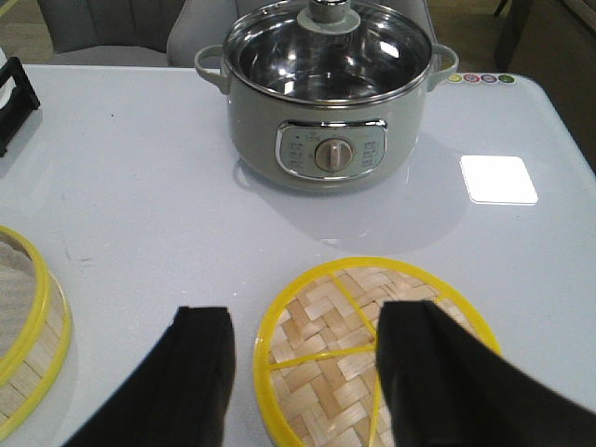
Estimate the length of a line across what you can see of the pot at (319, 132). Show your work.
True span ≈ 25.2 cm
Edge pixels: (226, 38), (415, 140)
Span in pixels = √((415 − 226)² + (140 − 38)²) = 215 px
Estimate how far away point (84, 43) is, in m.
1.397
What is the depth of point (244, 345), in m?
0.437
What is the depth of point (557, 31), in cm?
135.7
